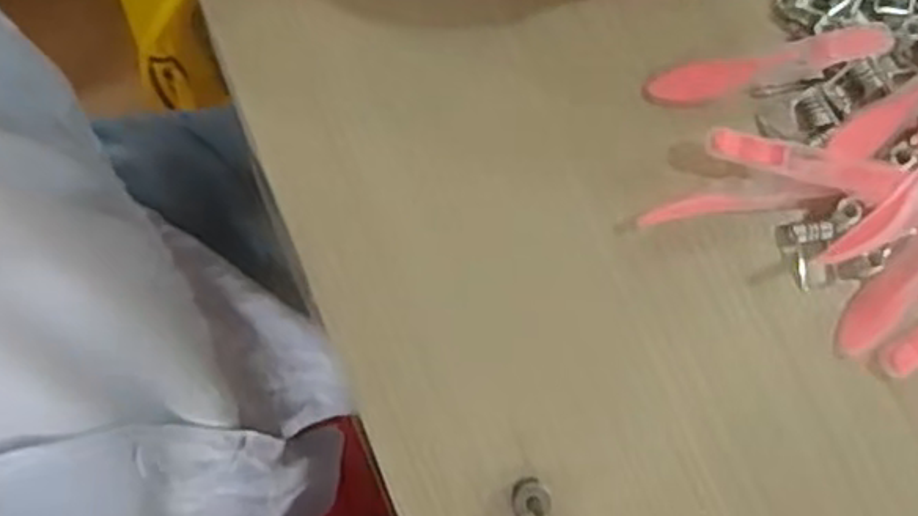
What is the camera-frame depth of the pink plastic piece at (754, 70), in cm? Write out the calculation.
Edges: (646, 96), (892, 38)
Actual span across the view: about 8.7 cm
Span in pixels = sqrt((892 - 646)^2 + (96 - 38)^2) = 253 px
Focal length: about 980 px
Distance = focal length * actual span / span in pixels = 980 * 8.7 / 253 = 33.7 cm
